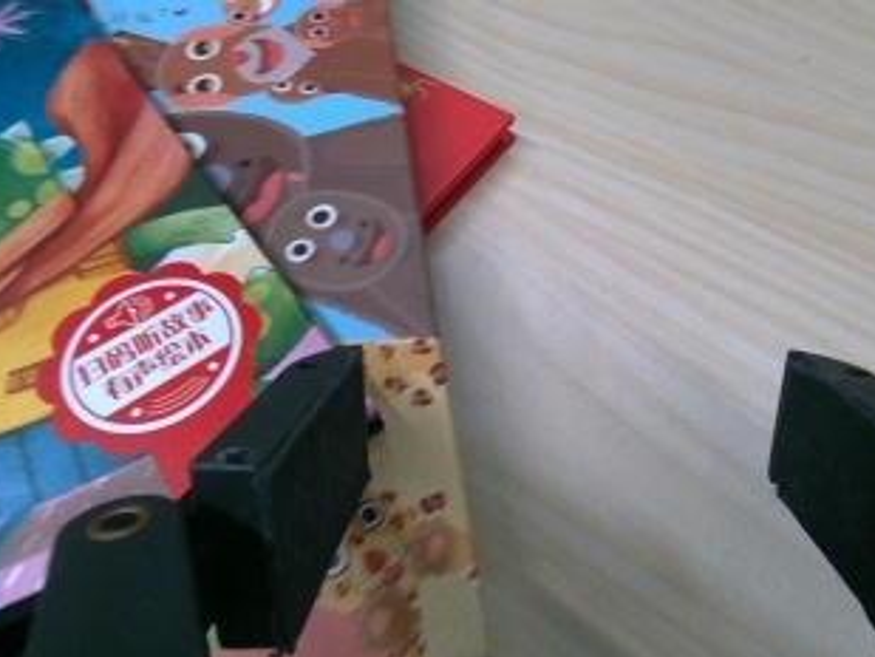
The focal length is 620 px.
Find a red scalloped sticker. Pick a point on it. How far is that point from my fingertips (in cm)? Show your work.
Where the fingertips would meet: pixel (557, 375), depth ≈ 11.2 cm
Red scalloped sticker: pixel (145, 378), depth ≈ 11.2 cm
Forward = object depth − fingertip depth = 11.2 − 11.2 = 0.0 cm
Right of the fingertips ≈ -7.5 cm
Down from the fingertips ≈ 0.1 cm
Straight-line distance = √(forward² + right² + down²) = √(0.0² + (-7.5)² + 0.1²) = 7.5 cm
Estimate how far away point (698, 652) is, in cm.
11.8
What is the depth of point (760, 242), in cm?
16.3
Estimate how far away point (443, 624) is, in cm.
9.3
